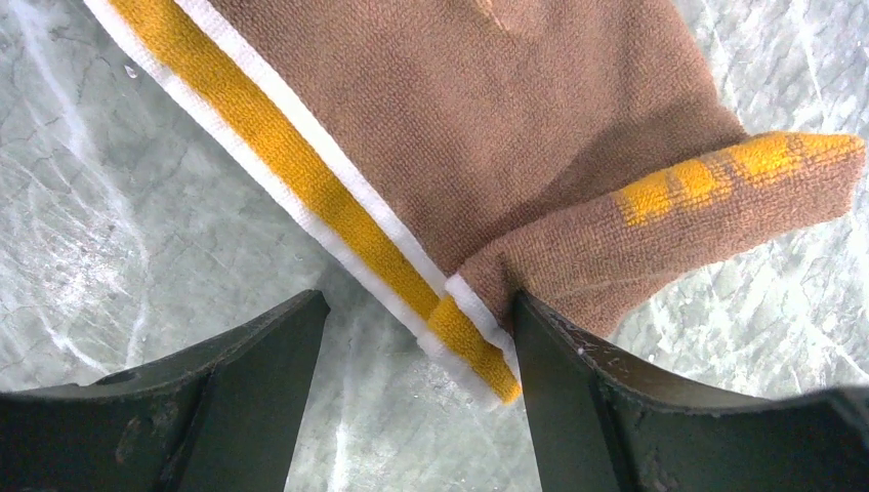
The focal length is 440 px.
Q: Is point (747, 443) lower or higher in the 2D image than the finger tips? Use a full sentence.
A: Point (747, 443) is lower in the 2D image.
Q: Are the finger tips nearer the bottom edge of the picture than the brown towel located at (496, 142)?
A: Yes.
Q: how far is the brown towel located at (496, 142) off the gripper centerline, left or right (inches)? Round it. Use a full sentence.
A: For the fingers to line up with the brown towel located at (496, 142), the hand should shift 1 in to the right.
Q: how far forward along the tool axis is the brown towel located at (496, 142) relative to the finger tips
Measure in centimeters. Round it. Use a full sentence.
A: The remaining forward travel before the fingers are even with the brown towel located at (496, 142) is 3 cm.
